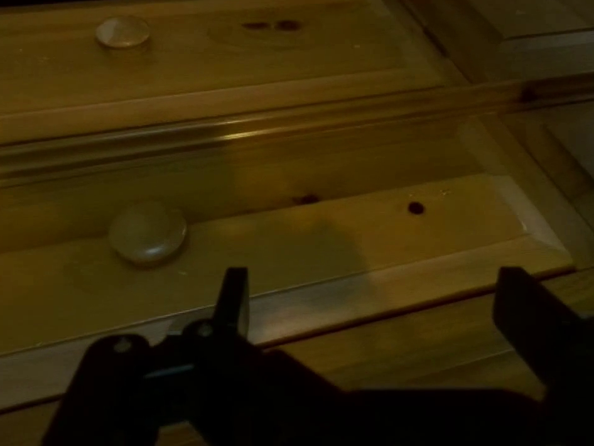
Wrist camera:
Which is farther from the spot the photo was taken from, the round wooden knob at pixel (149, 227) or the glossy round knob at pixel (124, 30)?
glossy round knob
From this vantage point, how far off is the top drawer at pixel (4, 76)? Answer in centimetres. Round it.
37
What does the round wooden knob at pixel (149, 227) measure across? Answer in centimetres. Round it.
4
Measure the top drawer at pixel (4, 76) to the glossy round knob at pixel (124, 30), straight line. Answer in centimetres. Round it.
11
